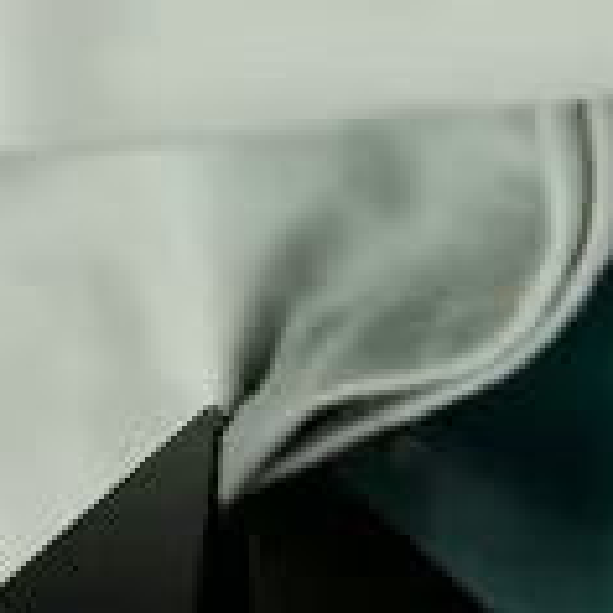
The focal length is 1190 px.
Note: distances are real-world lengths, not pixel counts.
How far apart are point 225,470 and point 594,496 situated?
0.06 meters

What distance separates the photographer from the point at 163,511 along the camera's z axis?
5.13 inches

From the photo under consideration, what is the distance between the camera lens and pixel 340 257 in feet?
0.52

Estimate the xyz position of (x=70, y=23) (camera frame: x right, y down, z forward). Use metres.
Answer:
(-0.032, -0.039, 0.159)

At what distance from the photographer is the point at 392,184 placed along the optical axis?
0.15 meters

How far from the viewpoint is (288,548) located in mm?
129

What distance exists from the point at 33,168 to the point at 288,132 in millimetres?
40

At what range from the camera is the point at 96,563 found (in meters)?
0.12

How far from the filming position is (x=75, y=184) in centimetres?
17.0

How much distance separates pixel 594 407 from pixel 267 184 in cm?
5.3

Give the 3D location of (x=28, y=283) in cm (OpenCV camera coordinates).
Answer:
(-4.2, -0.4, 17.8)

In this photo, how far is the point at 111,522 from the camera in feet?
0.41

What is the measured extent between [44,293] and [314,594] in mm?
78

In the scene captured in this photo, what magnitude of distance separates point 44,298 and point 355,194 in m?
0.05

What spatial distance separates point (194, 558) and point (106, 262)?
6.5 centimetres

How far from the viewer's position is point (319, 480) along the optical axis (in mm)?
144

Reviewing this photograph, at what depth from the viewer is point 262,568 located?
131 millimetres

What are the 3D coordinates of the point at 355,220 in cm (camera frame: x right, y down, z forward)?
(0.6, -1.1, 15.7)
